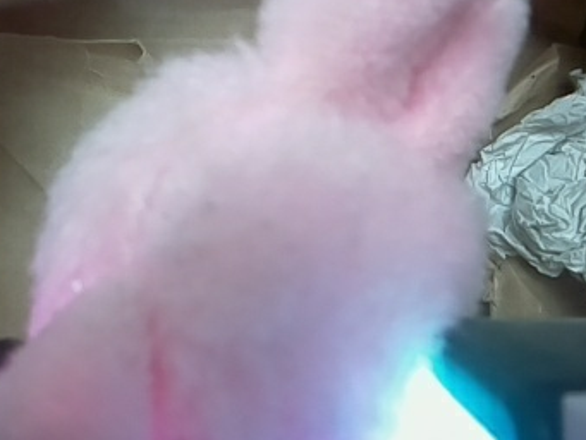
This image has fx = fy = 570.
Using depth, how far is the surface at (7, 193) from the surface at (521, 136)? 0.154 m
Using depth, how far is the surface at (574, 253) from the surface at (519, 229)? 0.016 m
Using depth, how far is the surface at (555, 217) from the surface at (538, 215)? 0.004 m
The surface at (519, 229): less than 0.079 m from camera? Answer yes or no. No
